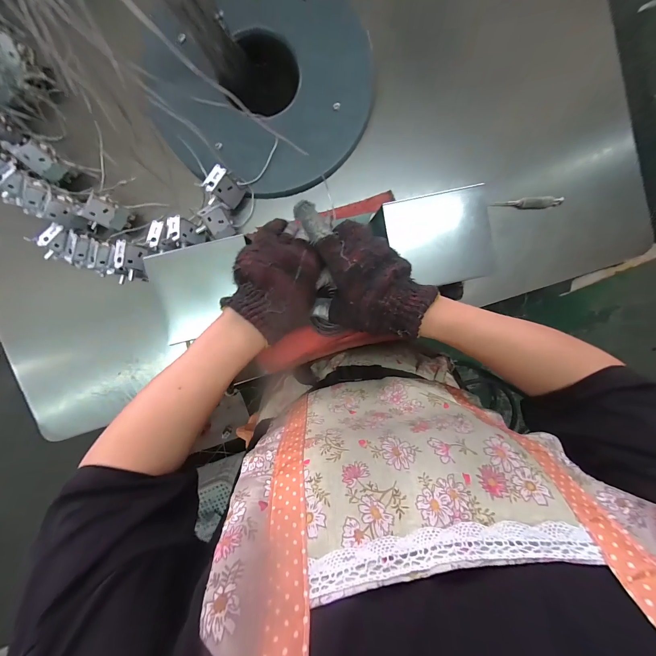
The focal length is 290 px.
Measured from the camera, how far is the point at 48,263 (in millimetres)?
516

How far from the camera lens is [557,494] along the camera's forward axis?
0.606ft

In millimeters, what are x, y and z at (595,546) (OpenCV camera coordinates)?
(149, 122, 162)

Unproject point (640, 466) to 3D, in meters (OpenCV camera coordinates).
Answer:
(0.233, 0.103, 0.217)

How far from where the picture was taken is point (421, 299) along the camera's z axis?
292mm

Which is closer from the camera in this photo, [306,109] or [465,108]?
[306,109]

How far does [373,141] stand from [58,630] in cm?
75.6

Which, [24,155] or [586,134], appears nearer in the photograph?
[24,155]

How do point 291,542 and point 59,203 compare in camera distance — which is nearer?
point 291,542

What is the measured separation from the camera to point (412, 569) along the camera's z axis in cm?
16.1

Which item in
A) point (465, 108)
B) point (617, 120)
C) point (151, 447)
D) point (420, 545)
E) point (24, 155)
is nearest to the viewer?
point (420, 545)

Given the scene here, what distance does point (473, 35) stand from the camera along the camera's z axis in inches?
18.22

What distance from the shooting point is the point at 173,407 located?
0.274 m

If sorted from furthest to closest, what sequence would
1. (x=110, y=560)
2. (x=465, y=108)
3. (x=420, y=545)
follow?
(x=465, y=108)
(x=110, y=560)
(x=420, y=545)

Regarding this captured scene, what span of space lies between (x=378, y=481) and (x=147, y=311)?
0.679 metres

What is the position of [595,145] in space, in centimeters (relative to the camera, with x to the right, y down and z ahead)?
(40.0, -27.4, 43.6)

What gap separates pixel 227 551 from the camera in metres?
0.161

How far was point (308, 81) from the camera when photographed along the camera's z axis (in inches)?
16.29

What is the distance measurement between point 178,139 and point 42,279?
36.5cm

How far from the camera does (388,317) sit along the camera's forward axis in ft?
0.968

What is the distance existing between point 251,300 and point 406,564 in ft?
0.795

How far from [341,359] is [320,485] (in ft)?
0.684

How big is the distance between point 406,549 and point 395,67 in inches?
27.52
